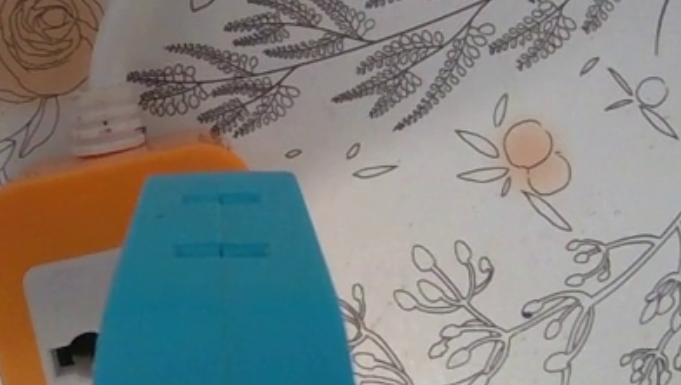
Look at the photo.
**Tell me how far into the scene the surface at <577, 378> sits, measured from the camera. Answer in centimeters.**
Roughly 17.8cm from the viewpoint.

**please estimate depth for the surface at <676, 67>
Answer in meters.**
About 0.172m.

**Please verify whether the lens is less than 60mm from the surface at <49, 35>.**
no

